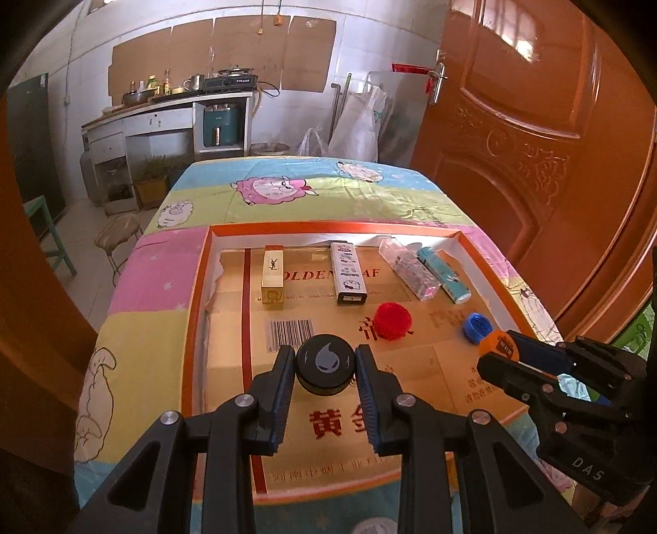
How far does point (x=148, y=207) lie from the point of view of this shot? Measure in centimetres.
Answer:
139.5 centimetres
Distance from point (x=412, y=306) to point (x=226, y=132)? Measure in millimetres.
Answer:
1600 millimetres
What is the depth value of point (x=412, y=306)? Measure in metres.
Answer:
0.225 metres
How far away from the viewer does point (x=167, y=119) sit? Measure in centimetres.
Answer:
100.8 centimetres
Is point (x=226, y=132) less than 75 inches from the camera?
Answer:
yes
